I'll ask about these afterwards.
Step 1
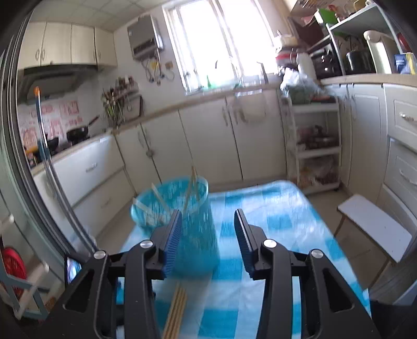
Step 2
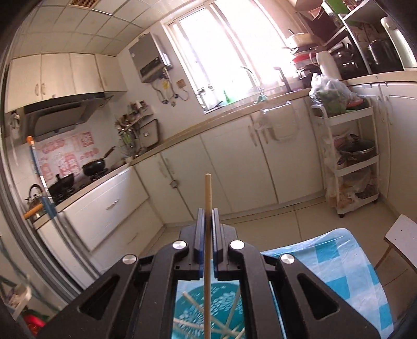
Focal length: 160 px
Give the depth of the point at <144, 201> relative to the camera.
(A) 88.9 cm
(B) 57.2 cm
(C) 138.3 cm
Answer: C
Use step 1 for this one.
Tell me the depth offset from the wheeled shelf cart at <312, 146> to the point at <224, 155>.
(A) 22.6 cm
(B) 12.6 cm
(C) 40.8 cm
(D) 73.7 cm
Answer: C
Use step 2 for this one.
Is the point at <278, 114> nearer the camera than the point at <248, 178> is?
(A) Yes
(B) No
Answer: A
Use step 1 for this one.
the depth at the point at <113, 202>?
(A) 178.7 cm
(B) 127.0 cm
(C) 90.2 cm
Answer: B
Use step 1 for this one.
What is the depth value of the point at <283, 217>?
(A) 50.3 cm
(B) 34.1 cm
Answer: B
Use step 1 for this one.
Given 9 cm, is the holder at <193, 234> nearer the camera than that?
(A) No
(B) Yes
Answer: A
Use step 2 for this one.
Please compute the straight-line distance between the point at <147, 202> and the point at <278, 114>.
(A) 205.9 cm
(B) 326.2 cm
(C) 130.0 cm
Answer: C
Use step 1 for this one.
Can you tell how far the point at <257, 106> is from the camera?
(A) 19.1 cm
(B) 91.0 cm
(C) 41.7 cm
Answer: B
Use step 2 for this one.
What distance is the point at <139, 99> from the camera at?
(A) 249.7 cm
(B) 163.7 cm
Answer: B
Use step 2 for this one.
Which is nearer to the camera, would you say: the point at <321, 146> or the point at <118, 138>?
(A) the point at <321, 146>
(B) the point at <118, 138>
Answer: A
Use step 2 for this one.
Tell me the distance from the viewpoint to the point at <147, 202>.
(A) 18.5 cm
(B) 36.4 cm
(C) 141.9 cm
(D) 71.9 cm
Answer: C
